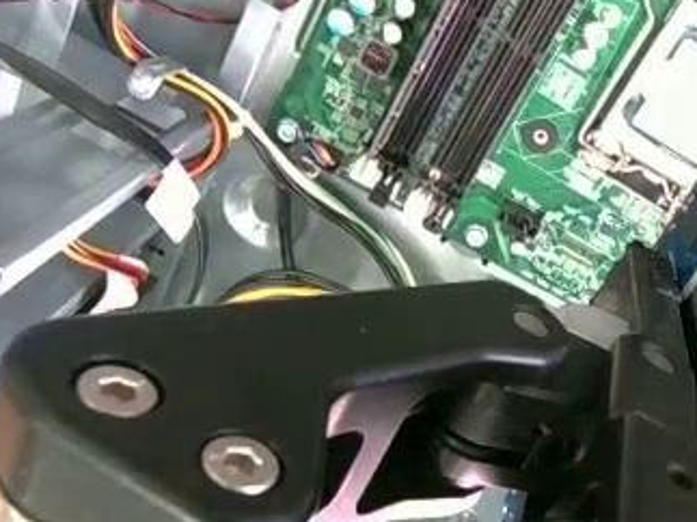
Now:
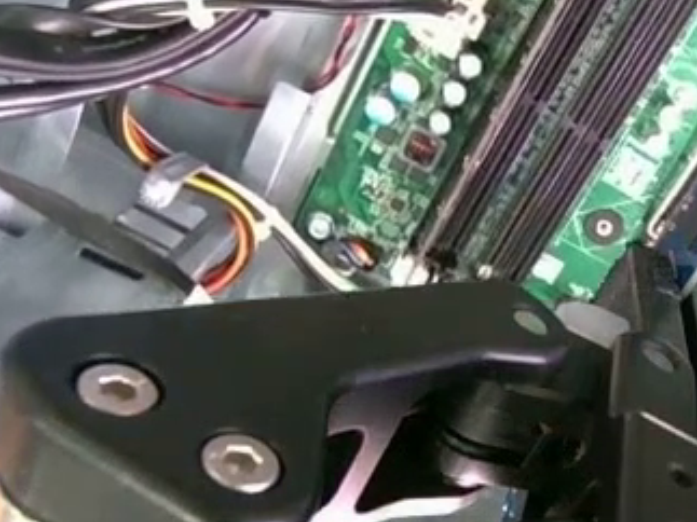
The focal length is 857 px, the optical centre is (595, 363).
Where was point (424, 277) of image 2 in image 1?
[377, 175]
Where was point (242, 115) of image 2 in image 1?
[220, 29]
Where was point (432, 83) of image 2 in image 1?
[386, 0]
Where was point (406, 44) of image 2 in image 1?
out of view
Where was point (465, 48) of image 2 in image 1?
out of view
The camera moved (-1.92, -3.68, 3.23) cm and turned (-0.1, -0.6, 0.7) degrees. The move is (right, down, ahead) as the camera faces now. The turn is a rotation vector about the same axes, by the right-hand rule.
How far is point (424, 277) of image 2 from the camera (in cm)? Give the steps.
Match in image 1: (377, 175)
Lens distortion: small
Corrected for the turn = (377, 175) rotated by (0.1, 0.6, -0.7) degrees = (384, 177)
Disparity in y = 177 - 277 = -100 px
Pixels from centre = 177 - 363 = -186 px
Depth = (focal length * move down - pixels from centre * move ahead) / disparity = (857 * (-3.68) - (-186) * 3.23) / (-100) = (-3153.76 - (-600.78)) / (-100) = -2552.98 / (-100) = 25.5 cm
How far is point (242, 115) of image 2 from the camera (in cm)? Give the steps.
Match in image 1: (220, 29)
Lens distortion: small
Corrected for the turn = (220, 29) rotated by (0.1, 0.6, -0.7) degrees = (226, 33)
Disparity in y = 33 - 115 = -82 px
Pixels from centre = 33 - 363 = -330 px
Depth = (focal length * move down - pixels from centre * move ahead) / disparity = (857 * (-3.68) - (-330) * 3.23) / (-82) = (-3153.76 - (-1065.9)) / (-82) = -2087.86 / (-82) = 25.5 cm
